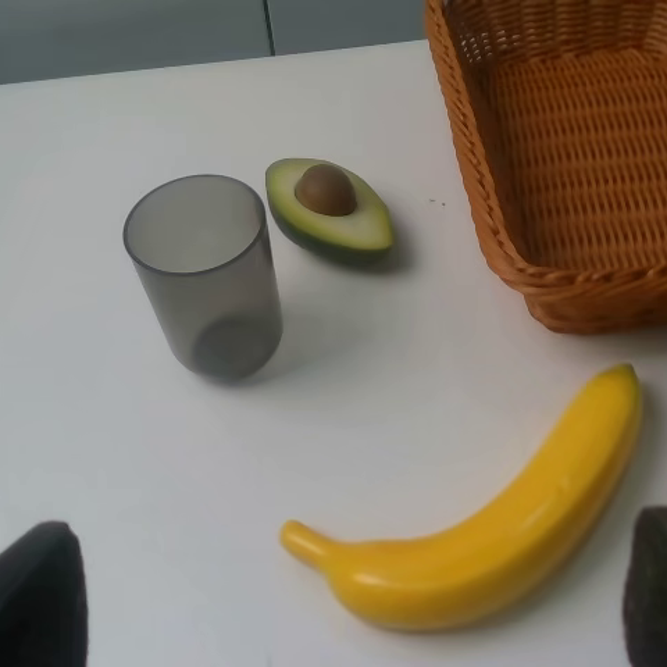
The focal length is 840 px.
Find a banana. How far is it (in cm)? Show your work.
Pixel: (487, 521)
Edges: (333, 594), (631, 453)
Apparent size = √((631 - 333)² + (594 - 453)²) = 330 px
Real size ≈ 15.4 cm
Depth = focal length × real size / apparent size = 840 × 15.4 / 330 = 39.2 cm
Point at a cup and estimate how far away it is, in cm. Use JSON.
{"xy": [206, 275], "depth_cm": 39.2}
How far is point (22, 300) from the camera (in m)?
0.522
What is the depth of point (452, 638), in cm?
37.2
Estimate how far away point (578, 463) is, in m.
0.387
